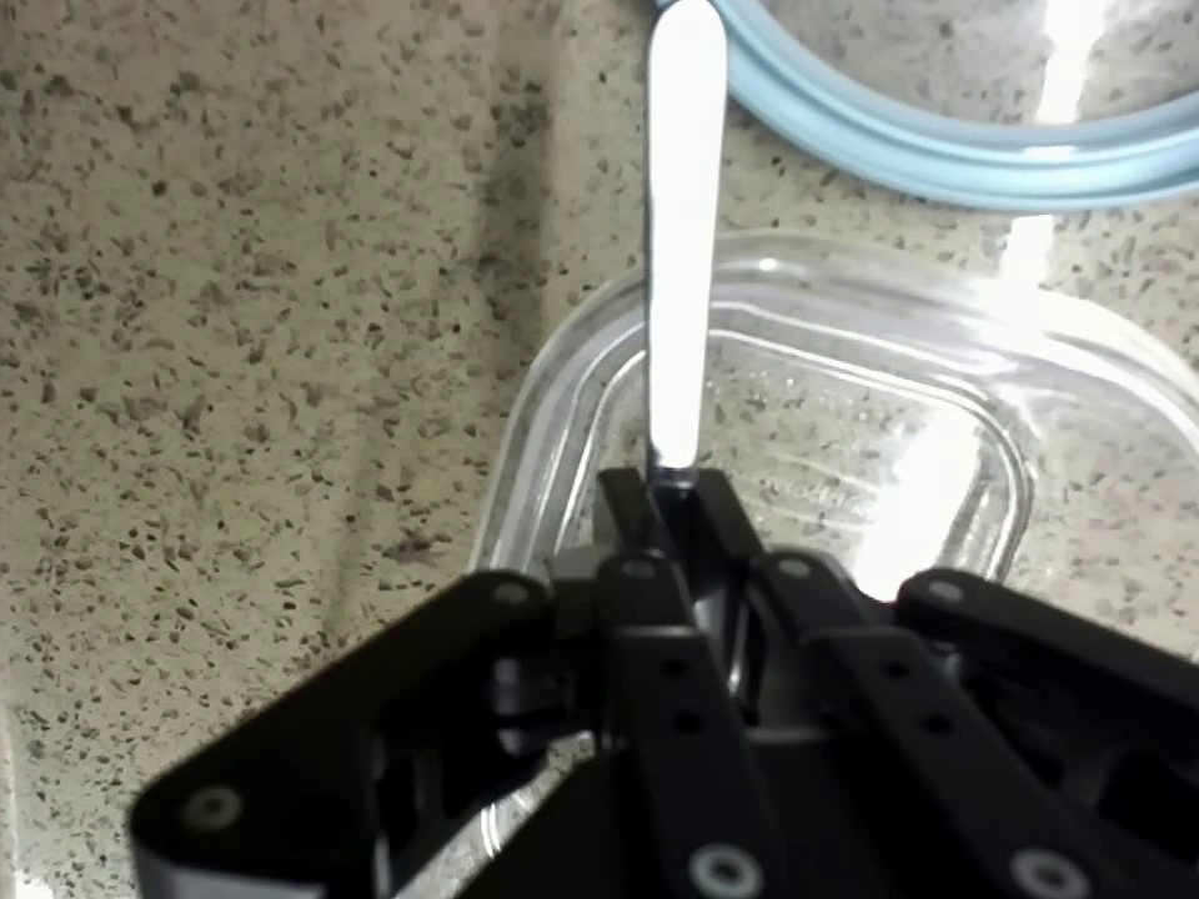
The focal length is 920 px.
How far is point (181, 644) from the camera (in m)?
0.247
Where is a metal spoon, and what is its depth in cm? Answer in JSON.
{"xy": [680, 264], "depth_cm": 14.7}
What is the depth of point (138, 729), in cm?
25.4
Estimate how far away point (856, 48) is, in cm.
19.8
